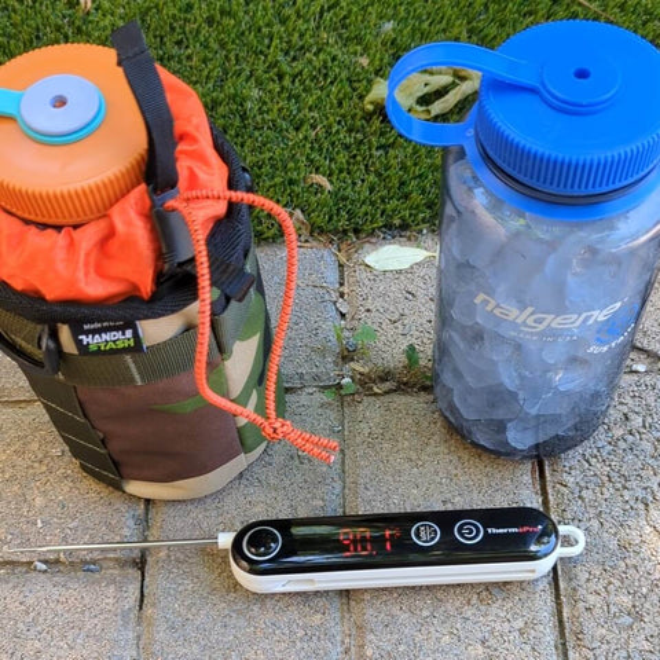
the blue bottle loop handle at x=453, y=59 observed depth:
0.571 meters
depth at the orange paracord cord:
0.624 meters
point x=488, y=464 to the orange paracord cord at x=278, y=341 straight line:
0.163 meters
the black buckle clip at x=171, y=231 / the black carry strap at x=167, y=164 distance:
0.027 meters
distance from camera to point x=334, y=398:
0.762 meters
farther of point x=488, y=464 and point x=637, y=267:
point x=488, y=464
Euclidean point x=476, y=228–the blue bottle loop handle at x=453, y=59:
0.091 meters
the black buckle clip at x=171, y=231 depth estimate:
0.571 meters
